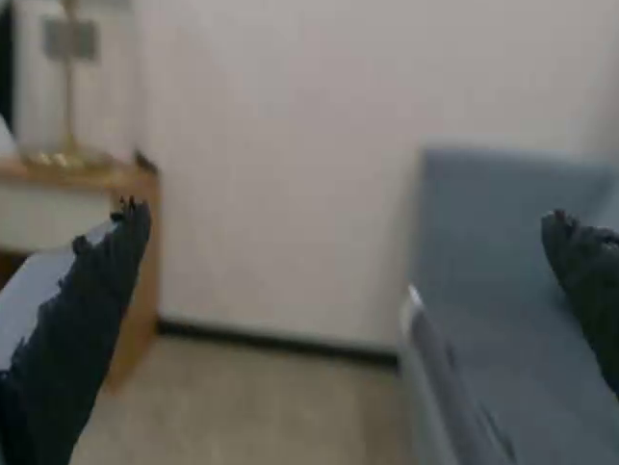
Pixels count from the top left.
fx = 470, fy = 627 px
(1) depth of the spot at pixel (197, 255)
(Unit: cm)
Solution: 156.7 centimetres.
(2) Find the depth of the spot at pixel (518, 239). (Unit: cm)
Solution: 131.4 centimetres.
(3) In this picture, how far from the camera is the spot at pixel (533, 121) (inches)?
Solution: 56.8 inches.
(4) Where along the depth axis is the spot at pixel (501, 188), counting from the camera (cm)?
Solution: 131.7 centimetres.
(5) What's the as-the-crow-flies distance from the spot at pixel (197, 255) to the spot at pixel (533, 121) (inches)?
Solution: 44.0 inches.
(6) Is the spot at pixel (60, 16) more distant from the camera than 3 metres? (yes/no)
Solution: No.
